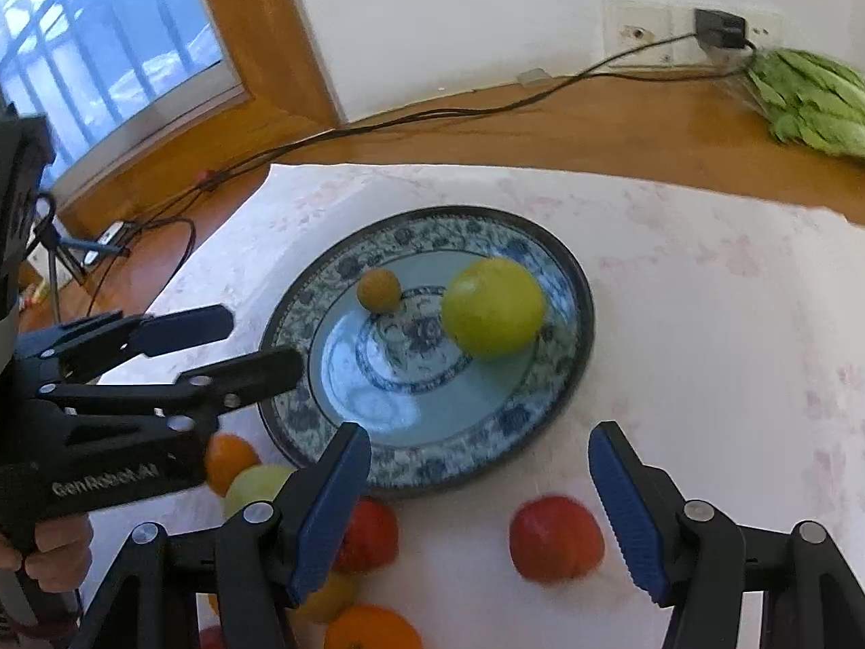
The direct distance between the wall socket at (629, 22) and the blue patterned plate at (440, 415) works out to 18.4 inches.
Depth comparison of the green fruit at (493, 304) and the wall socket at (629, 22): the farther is the wall socket.
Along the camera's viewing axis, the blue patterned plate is 7.2 inches out.
